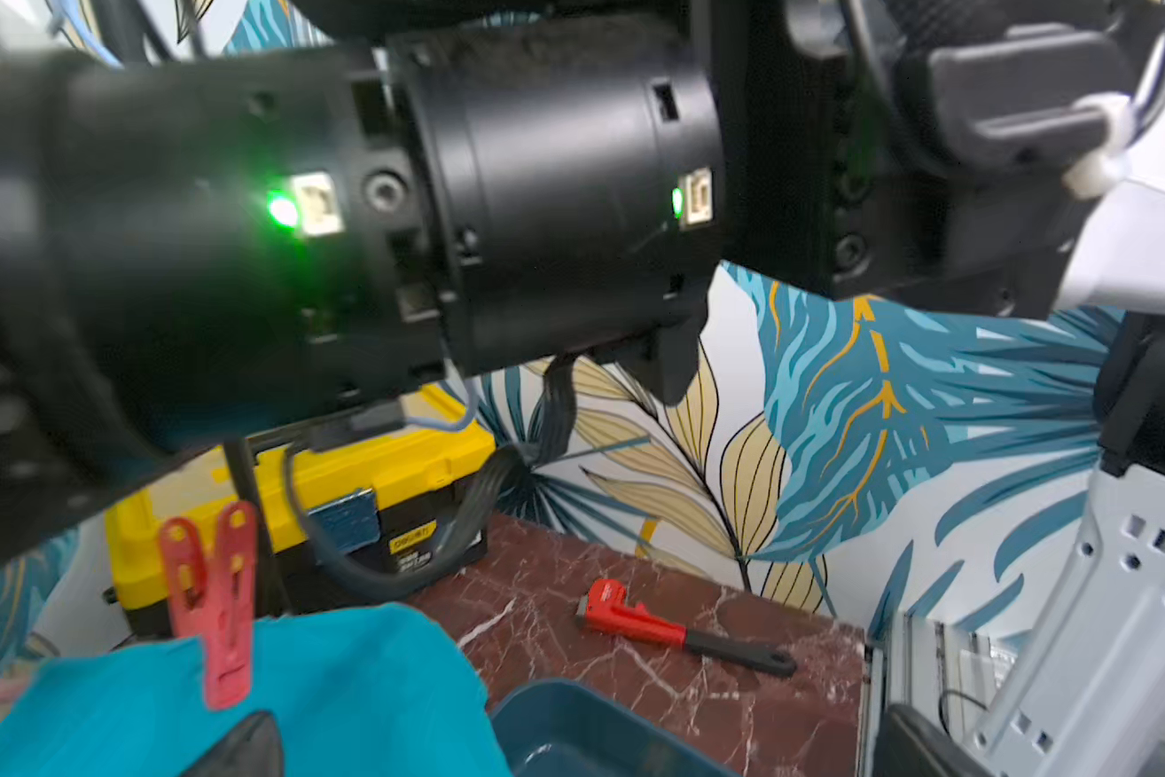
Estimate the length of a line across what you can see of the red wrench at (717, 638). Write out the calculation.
Real size ≈ 21.9 cm
Endpoints: (584, 599), (796, 662)
Size in the image = √((796 − 584)² + (662 − 599)²) = 221 px
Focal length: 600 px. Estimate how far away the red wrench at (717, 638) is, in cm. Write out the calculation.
Depth = focal length × real size / size in the image = 600 × 21.9 / 221 = 59.5 cm
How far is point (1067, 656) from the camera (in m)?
0.27
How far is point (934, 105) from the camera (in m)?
0.09
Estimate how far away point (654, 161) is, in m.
0.10
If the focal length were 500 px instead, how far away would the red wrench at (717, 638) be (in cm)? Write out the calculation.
Depth = focal length × real size / size in the image = 500 × 21.9 / 221 = 49.5 cm
